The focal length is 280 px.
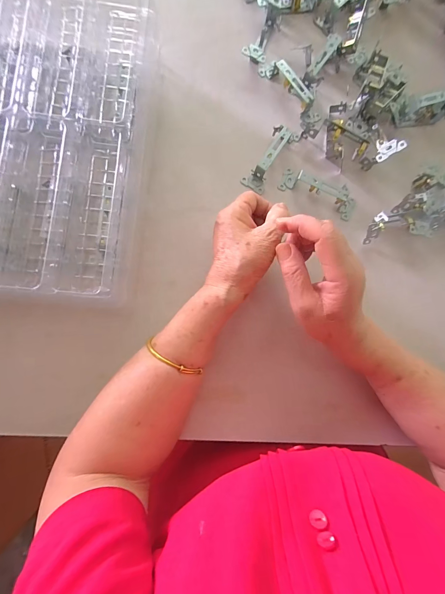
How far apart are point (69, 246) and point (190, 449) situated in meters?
0.303

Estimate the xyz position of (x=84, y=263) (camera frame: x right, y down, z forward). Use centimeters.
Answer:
(-13.9, -3.4, 28.5)

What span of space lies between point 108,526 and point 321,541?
0.155m

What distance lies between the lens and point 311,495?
0.220 meters

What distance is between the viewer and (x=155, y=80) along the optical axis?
1.158ft

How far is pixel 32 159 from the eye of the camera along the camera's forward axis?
0.291 metres

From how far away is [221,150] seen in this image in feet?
1.224

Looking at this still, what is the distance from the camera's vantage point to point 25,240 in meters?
0.283

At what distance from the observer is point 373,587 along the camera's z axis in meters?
0.170

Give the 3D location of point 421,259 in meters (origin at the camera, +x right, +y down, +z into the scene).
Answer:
(0.272, -0.051, 0.386)

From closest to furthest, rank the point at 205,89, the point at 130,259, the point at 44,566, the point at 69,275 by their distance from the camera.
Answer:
1. the point at 44,566
2. the point at 69,275
3. the point at 130,259
4. the point at 205,89

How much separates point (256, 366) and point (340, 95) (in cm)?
39.6

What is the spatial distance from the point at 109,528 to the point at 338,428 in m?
0.264

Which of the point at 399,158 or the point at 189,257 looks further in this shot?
the point at 399,158

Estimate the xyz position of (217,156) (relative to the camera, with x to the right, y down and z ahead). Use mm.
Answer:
(-7, -186, 372)

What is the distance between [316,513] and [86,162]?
1.240 ft

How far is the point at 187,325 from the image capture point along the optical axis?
27.5 cm

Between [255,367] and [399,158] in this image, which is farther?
[399,158]

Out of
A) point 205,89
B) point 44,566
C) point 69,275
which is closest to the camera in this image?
point 44,566

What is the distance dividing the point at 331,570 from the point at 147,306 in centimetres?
27.8

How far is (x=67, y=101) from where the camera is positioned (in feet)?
0.987

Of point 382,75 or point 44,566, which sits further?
point 382,75

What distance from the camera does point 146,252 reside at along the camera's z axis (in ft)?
1.113
